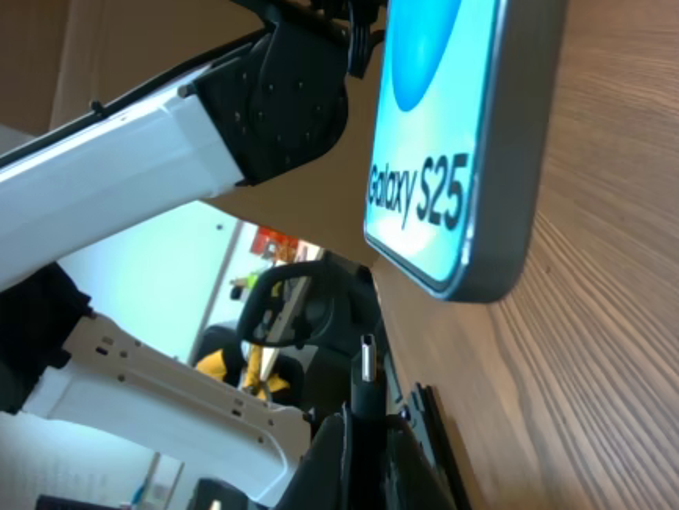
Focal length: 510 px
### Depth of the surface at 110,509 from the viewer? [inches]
55.8 inches

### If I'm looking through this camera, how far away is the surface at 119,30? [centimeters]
79.0 centimeters

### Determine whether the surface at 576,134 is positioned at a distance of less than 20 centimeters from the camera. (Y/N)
N

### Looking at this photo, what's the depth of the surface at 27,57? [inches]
31.8 inches

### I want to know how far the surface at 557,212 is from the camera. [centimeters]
45.4 centimeters

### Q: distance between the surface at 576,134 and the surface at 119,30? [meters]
0.684 meters

